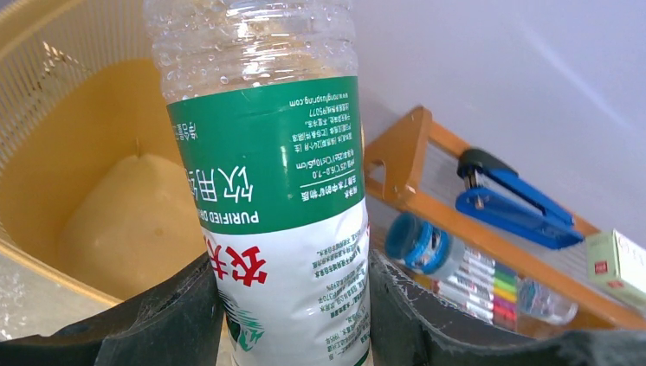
From this vantage point, how far off is the spot at (359, 138)? Report lengths in cm. Tell me briefly. -> About 11.1cm from the camera.
Under 70cm from the camera, the spot at (608, 305)? -> Yes.
Please tell me the depth of the spot at (223, 276) as seen from the camera. Report lengths in cm. Tell me briefly. -> Roughly 10.7cm from the viewpoint.
Straight-line distance, the spot at (403, 227) to the spot at (608, 305)? Report lengths in cm. Tell me briefly. -> Just about 22.9cm.
Can you measure the spot at (528, 59) to the spot at (223, 276)? Report lengths in cm. Tell me briefly. -> Around 34.4cm.
Which is farther out, the spot at (403, 227) or the spot at (525, 1)? Answer in a sentence. -> The spot at (403, 227) sits farther back.
Which is closer to the camera if you compare the spot at (528, 59) and the spot at (167, 342)? Answer in a sentence. -> Pretty sure it's the spot at (167, 342).
